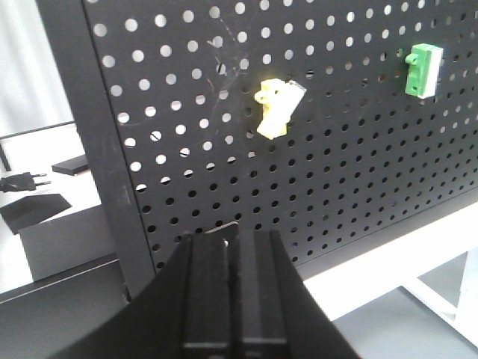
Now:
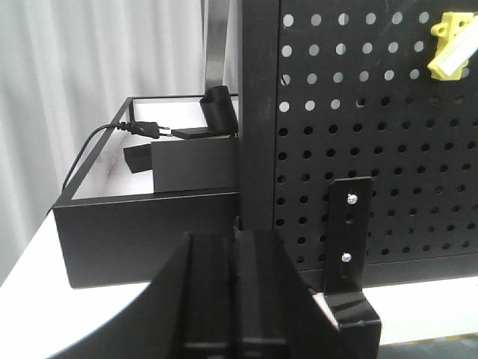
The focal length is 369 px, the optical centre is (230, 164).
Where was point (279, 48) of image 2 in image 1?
[122, 142]
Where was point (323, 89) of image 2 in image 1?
[174, 164]
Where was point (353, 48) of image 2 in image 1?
[192, 126]
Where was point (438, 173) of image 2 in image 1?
[289, 202]
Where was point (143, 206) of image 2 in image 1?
[24, 301]
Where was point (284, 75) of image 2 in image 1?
[134, 163]
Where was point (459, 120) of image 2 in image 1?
[296, 159]
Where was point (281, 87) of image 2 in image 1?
[134, 173]
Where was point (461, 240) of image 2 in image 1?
[320, 244]
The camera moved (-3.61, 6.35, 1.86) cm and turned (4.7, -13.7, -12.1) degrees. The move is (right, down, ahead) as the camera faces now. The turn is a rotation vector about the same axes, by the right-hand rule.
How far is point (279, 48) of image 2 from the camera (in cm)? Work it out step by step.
Match in image 1: (122, 142)
Lens distortion: small
With the camera's turn undone = (122, 142) rotated by (-4.7, 13.7, 12.1) degrees = (216, 160)
Parallax in y = 160 - 48 = 112 px
Pixels from centre = 160 - 164 = -4 px
Depth = (focal length * move down - pixels from centre * move ahead) / parallax = (369 * 6.35 - (-4) * 1.86) / 112 = (2343.15 - (-7.44)) / 112 = 2350.59 / 112 = 21.0 cm
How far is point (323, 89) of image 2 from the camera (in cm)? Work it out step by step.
Match in image 1: (174, 164)
Lens distortion: small
With the camera's turn undone = (174, 164) rotated by (-4.7, 13.7, 12.1) degrees = (260, 192)
Parallax in y = 192 - 89 = 103 px
Pixels from centre = 192 - 164 = 28 px
Depth = (focal length * move down - pixels from centre * move ahead) / parallax = (369 * 6.35 - 28 * 1.86) / 103 = (2343.15 - 52.08) / 103 = 2291.07 / 103 = 22.2 cm
